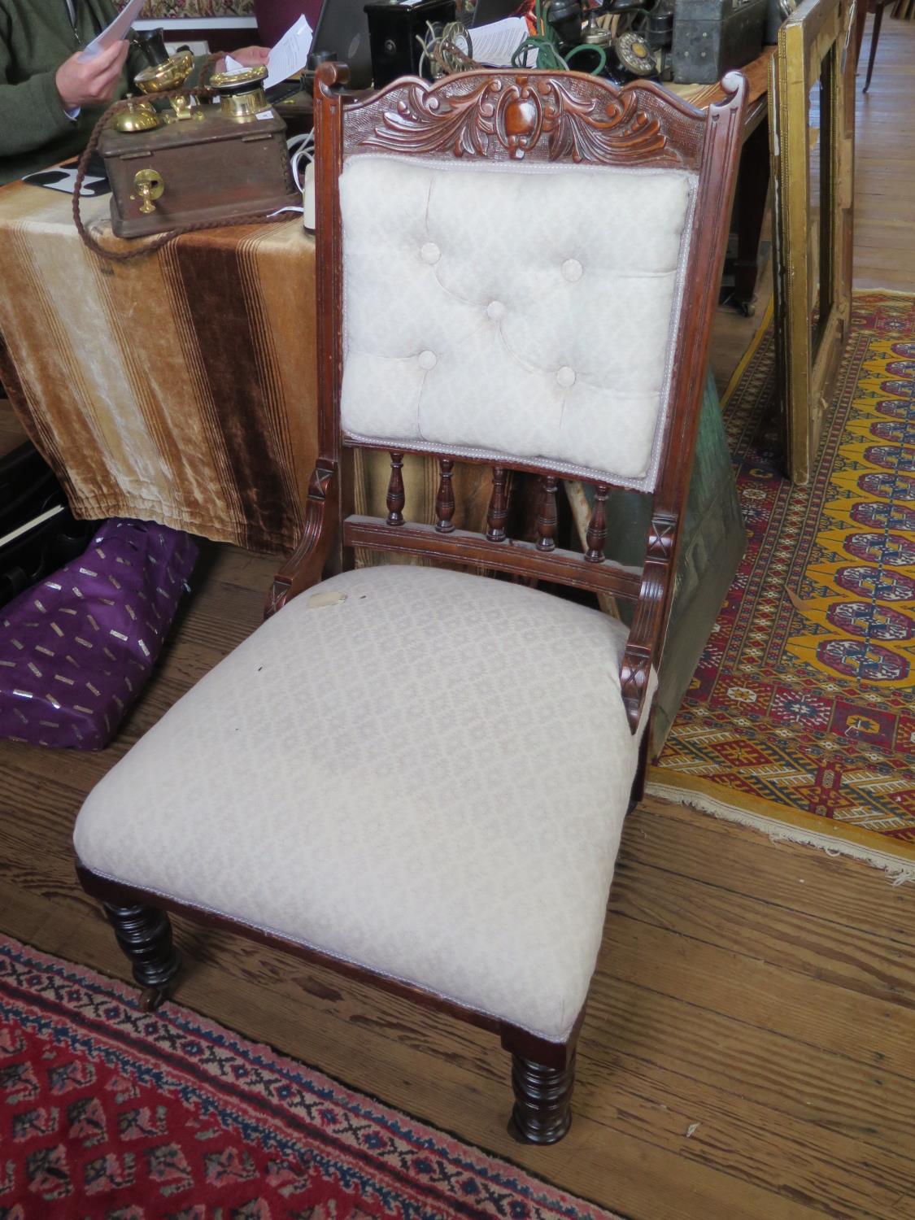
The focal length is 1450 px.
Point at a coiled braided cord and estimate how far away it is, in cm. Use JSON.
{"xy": [173, 232], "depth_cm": 201.5}
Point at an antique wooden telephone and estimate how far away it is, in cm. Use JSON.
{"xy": [188, 154], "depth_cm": 199.0}
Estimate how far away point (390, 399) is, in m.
1.824
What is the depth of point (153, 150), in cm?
196.7
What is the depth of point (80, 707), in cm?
225.2
